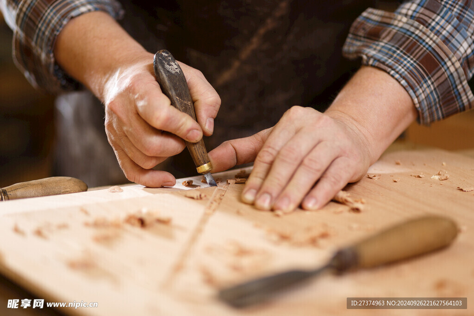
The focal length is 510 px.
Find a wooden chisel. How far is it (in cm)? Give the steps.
Pixel: (355, 257)
Edge pixels: (222, 299), (455, 225)
Apparent size = √((455 − 222)² + (299 − 225)²) = 244 px
True size ≈ 21.0 cm
Distance = focal length × true size ÷ apparent size = 510 × 21.0 ÷ 244 = 43.9 cm
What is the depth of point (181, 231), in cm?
51.6
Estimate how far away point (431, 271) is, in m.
0.455
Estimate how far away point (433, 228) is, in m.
0.467
